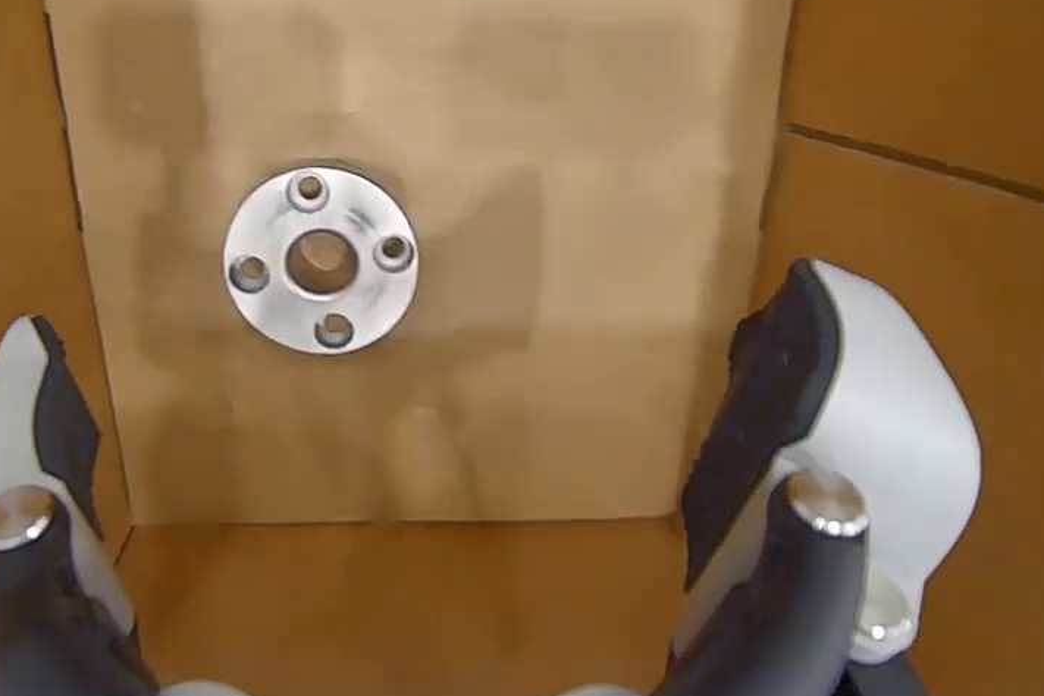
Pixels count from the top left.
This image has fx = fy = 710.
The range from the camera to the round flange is 20.8 cm.
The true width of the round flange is 5.6 cm.
